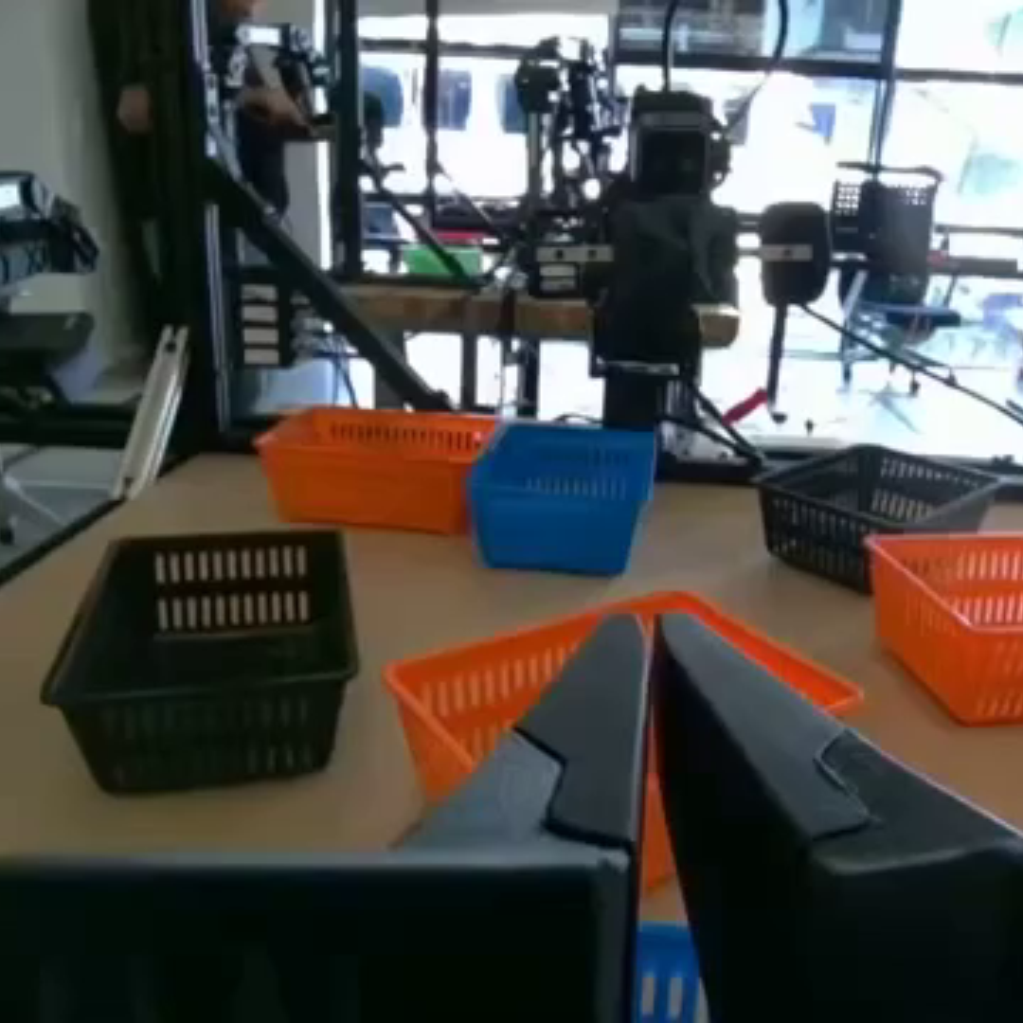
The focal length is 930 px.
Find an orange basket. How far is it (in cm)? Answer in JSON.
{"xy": [362, 467], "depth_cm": 63.2}
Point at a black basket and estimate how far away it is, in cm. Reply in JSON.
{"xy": [183, 728], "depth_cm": 36.7}
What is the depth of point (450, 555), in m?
0.607
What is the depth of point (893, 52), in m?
3.376
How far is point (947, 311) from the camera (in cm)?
338.8
